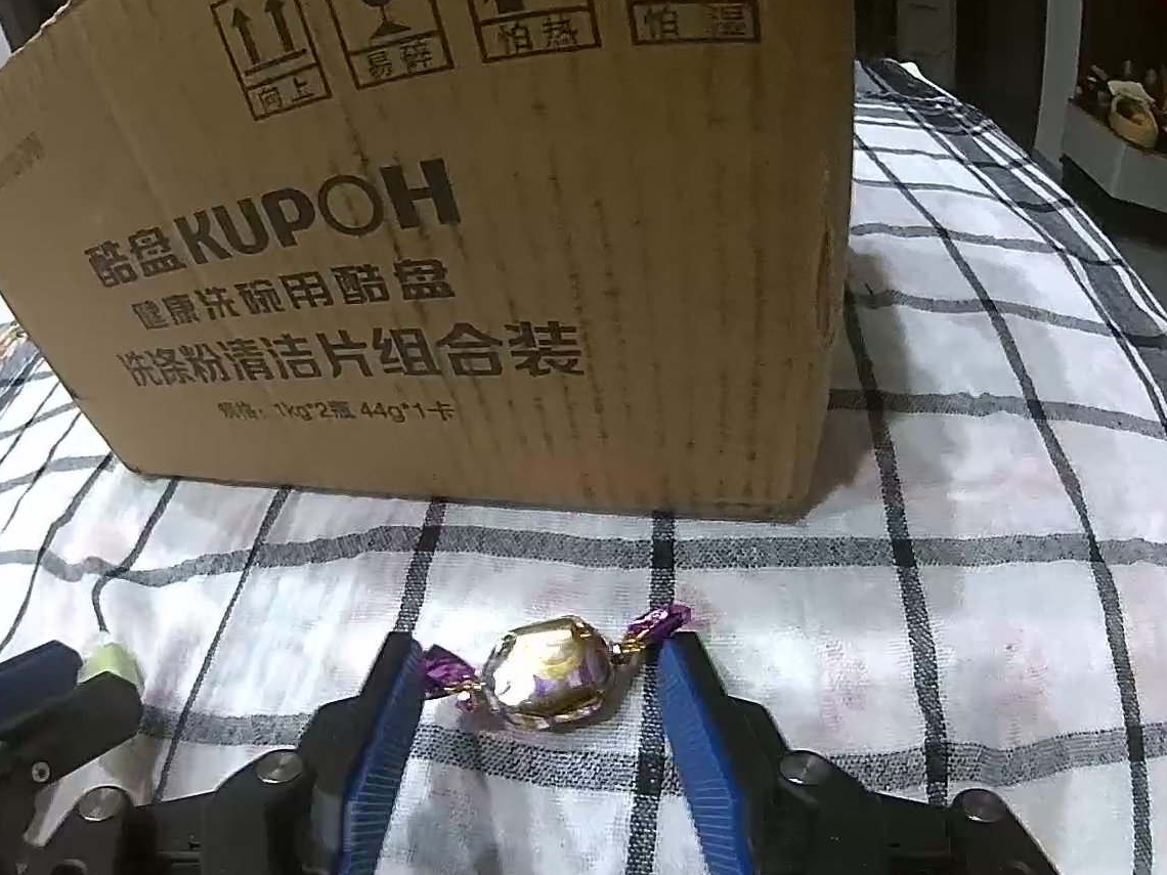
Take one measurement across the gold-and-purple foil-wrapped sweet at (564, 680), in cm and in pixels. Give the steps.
Real span ≈ 2.1 cm
Edges: (551, 620), (574, 722)
Span in the image = √((574 - 551)² + (722 - 620)²) = 105 px
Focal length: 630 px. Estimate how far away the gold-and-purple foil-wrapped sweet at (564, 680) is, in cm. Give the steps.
Distance from the camera = focal length × real span / span in the image = 630 × 2.1 / 105 = 12.6 cm
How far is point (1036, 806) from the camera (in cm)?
8.6
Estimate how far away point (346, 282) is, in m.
0.115
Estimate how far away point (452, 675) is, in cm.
12.9
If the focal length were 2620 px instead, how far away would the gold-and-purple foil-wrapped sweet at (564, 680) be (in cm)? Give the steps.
Distance from the camera = focal length × real span / span in the image = 2620 × 2.1 / 105 = 52.4 cm
